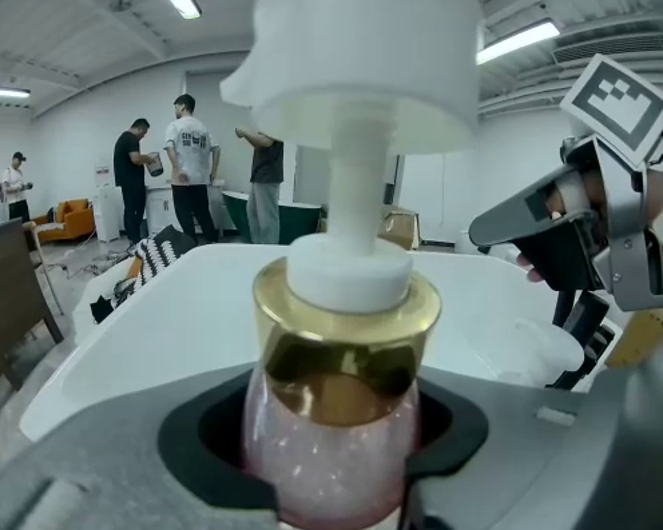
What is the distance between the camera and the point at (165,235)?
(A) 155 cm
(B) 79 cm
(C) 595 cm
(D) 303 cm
B
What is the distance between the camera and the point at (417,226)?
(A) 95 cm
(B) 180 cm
B
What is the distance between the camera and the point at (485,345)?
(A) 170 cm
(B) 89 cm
B
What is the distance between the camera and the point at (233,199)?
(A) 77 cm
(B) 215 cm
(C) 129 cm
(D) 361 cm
B
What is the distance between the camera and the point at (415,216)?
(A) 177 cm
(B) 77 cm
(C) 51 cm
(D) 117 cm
A
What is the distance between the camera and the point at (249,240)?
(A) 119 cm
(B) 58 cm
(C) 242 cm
C
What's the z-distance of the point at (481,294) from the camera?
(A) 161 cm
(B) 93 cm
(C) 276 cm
B
